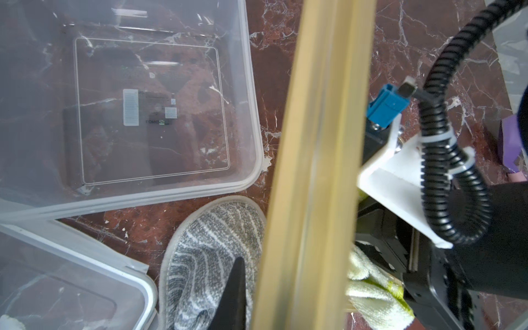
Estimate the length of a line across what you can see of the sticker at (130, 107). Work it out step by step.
Physical size ≈ 3.5 cm
Edge pixels: (130, 89), (131, 125)
Size in pixels = √((131 - 130)² + (125 - 89)²) = 36 px
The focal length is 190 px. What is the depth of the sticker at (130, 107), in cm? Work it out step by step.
Depth = focal length × physical size / size in pixels = 190 × 3.5 / 36 = 18.5 cm
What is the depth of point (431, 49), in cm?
33.2
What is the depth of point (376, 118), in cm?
9.9
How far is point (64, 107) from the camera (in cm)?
16.9
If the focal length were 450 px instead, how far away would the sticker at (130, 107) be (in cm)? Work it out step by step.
Depth = focal length × physical size / size in pixels = 450 × 3.5 / 36 = 43.8 cm
